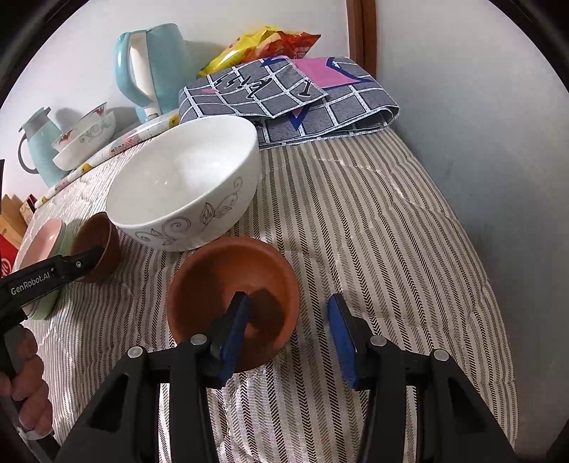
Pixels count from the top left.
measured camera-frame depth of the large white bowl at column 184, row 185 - 6.8 inches
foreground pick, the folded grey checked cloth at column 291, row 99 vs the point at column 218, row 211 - The point at column 218, row 211
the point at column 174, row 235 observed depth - 4.3 inches
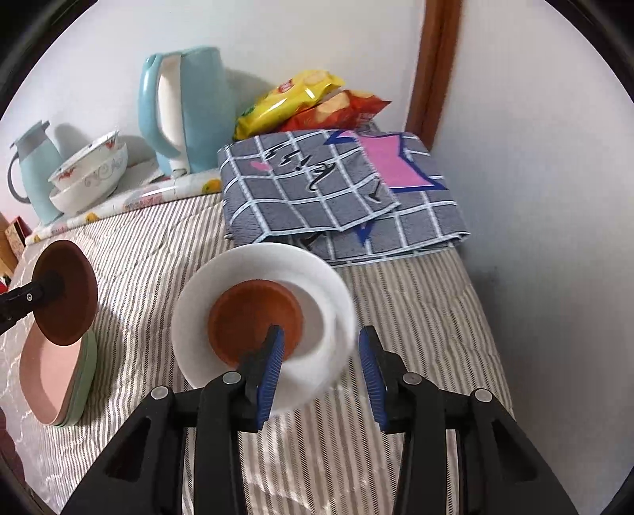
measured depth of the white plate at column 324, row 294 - 6.7 inches
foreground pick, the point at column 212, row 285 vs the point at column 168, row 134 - The point at column 212, row 285
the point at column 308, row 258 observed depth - 6.9 inches
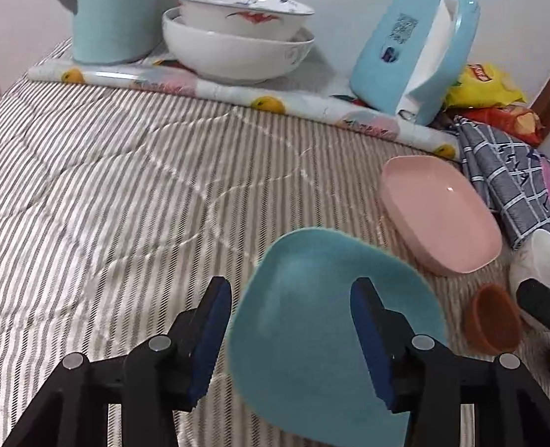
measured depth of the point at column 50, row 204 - 8.0 inches
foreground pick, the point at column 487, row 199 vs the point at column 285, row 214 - The point at column 285, row 214
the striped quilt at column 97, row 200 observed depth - 8.6 inches
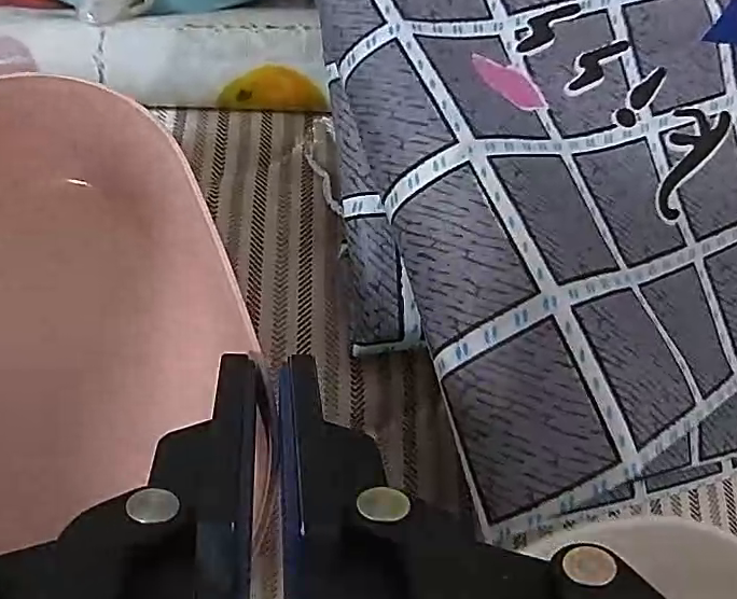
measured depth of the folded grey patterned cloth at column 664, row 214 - 7.6 inches
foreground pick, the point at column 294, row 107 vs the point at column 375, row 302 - The point at column 375, row 302
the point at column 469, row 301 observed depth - 6.0 inches
